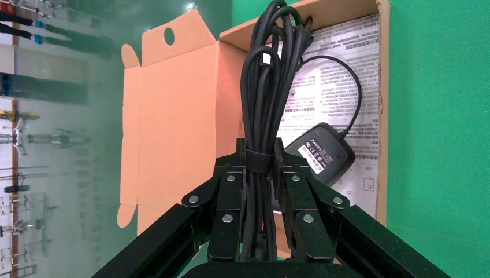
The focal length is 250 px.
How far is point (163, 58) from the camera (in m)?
0.37
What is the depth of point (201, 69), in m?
0.32
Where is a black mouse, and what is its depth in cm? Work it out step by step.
Location: (322, 153)
Endpoints: (303, 133), (346, 171)
Size in pixels = sqrt((346 - 303)^2 + (171 - 133)^2) = 57 px
Physical size ≈ 5.2 cm
Distance = focal length * physical size / size in pixels = 250 * 5.2 / 57 = 22.8 cm
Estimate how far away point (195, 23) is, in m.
0.32
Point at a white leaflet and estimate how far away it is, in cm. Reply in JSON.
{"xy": [341, 80], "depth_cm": 23.6}
